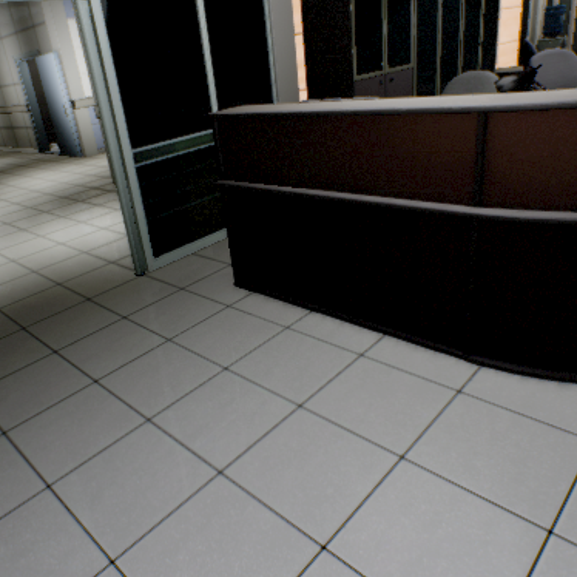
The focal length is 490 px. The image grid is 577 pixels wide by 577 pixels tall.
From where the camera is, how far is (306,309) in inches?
122

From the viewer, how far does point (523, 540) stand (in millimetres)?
1685

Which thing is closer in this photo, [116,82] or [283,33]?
[116,82]

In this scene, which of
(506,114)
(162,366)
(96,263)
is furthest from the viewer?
(96,263)

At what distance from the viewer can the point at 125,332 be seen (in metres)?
3.03

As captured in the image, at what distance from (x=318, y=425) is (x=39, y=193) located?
21.5 ft

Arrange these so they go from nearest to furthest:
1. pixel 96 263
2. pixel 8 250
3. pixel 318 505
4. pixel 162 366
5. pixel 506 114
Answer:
pixel 318 505
pixel 506 114
pixel 162 366
pixel 96 263
pixel 8 250

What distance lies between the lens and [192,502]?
1.86 m

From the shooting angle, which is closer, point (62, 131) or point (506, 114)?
point (506, 114)

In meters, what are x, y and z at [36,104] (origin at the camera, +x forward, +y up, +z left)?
(10.68, 4.31, 5.90)

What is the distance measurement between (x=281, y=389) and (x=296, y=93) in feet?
10.8

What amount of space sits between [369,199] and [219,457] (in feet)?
4.51

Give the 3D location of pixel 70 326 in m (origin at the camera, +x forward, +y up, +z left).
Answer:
(3.16, -0.25, 1.47)

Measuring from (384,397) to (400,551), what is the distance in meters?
0.76

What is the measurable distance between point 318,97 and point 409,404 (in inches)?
135

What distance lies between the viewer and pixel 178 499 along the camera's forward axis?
1870mm

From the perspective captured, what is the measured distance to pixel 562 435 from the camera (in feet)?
6.81

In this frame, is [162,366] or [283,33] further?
[283,33]

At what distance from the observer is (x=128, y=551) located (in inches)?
66.2

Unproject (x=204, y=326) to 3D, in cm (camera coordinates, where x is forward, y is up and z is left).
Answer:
(303, -23, 54)

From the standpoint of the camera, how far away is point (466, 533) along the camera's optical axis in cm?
171

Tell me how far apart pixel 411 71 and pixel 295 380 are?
4.00 metres

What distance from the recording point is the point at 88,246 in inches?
182
